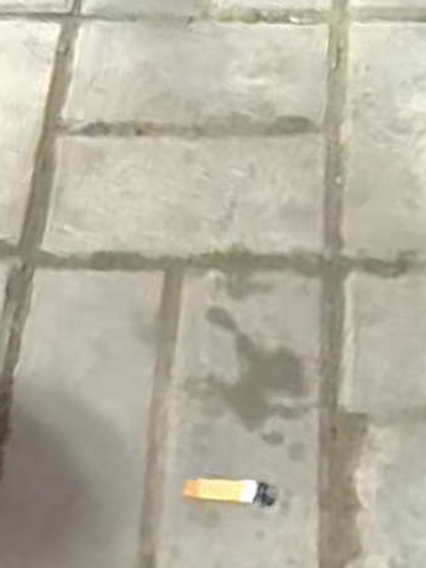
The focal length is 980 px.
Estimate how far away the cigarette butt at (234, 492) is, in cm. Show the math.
Edges: (182, 485), (277, 495)
Real size ≈ 5.5 cm
Apparent size = √((277 − 182)² + (495 − 485)²) = 96 px
Depth = focal length × real size / apparent size = 980 × 5.5 / 96 = 56.1 cm
